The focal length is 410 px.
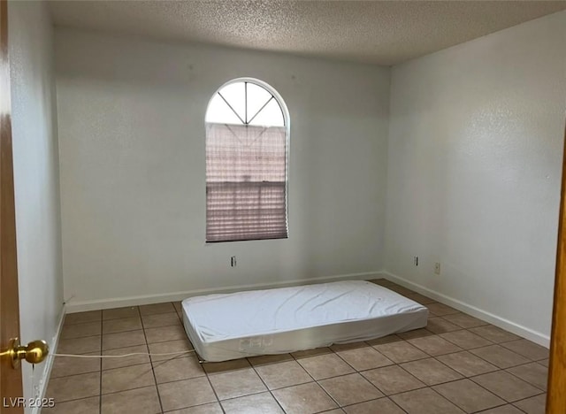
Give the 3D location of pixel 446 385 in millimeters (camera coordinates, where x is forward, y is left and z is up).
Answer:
(2605, -1035, -1131)

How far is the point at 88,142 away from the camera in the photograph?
370cm

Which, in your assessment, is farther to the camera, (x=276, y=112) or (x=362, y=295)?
(x=276, y=112)

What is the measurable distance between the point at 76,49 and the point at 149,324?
2.48 m

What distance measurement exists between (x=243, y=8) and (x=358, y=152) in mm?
2229

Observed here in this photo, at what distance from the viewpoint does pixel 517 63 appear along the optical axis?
3303mm

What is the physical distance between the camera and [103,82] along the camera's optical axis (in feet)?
12.2

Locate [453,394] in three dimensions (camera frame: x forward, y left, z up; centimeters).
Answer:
(249, -103, -114)

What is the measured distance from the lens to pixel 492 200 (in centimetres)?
356

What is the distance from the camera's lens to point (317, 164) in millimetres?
4559

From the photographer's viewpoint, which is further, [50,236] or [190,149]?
[190,149]

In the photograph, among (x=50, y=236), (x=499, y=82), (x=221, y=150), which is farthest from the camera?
(x=221, y=150)

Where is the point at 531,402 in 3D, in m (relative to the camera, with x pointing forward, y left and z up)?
(2.43, -1.47, -1.15)

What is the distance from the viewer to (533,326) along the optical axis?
3252 mm

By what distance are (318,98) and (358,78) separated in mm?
563

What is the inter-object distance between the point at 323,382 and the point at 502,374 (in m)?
1.22

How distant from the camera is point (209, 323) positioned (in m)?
3.09

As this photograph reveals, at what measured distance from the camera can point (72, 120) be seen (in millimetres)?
3633

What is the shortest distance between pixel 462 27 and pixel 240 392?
10.7 ft

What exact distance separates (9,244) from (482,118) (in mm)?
3692

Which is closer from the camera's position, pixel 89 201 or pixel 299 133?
pixel 89 201

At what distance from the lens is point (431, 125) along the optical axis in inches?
166

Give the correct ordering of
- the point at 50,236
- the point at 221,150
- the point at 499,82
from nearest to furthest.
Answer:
the point at 50,236 → the point at 499,82 → the point at 221,150
